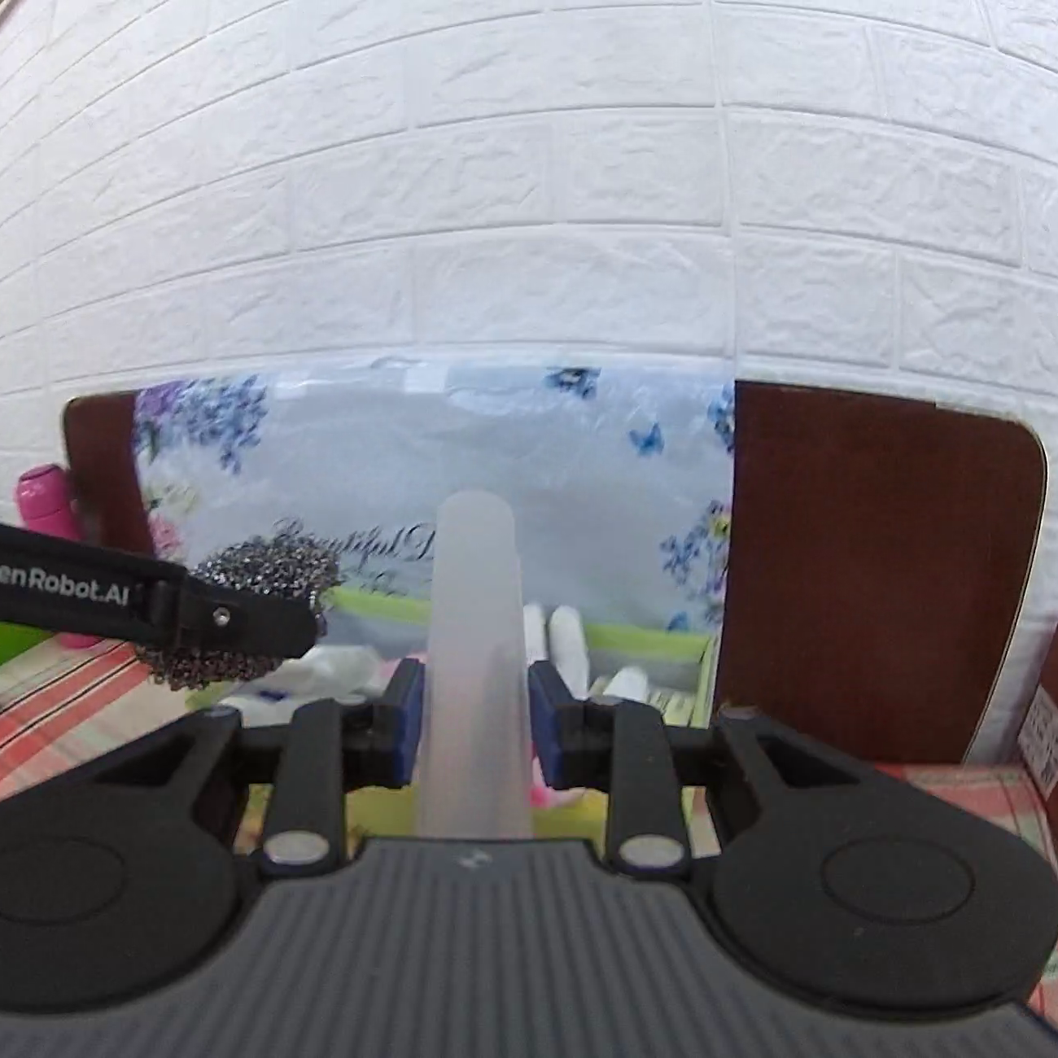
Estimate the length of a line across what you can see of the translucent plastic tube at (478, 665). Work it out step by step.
Actual size ≈ 2.4 cm
Edge pixels: (426, 665), (526, 665)
Size in the image = 526 − 426 = 100 px
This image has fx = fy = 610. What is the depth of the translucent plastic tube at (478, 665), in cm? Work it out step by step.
Depth = focal length × actual size ÷ size in the image = 610 × 2.4 ÷ 100 = 14.6 cm
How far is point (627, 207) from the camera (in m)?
0.309
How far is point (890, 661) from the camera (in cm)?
30.7
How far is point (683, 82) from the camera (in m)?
0.266
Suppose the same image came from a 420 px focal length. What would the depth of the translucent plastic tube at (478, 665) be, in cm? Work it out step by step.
Depth = focal length × actual size ÷ size in the image = 420 × 2.4 ÷ 100 = 10.1 cm
